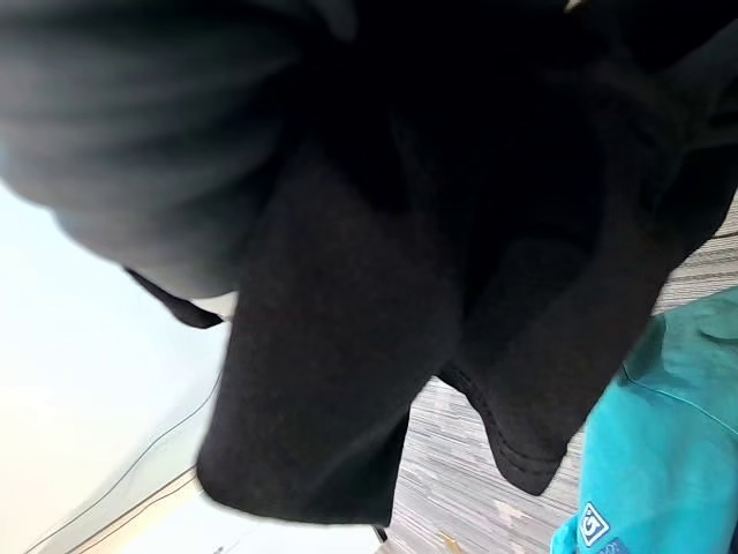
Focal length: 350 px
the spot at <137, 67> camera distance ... 1.7 inches
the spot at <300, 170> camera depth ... 2.3 inches
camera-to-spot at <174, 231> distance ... 2.5 inches
